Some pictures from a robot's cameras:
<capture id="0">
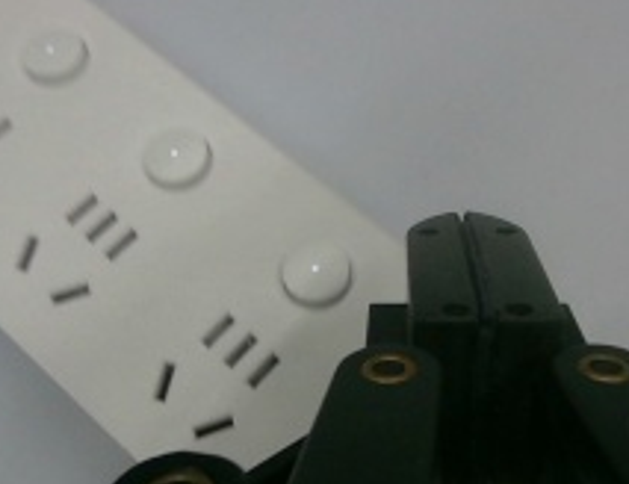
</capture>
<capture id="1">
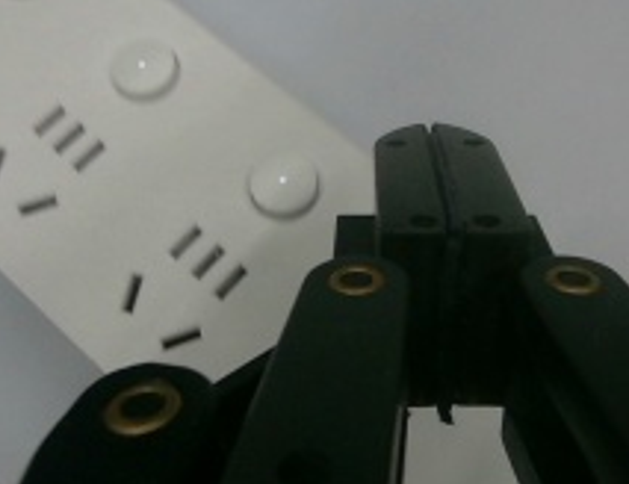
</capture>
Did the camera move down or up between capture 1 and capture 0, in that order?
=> up
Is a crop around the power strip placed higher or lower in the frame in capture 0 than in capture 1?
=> lower
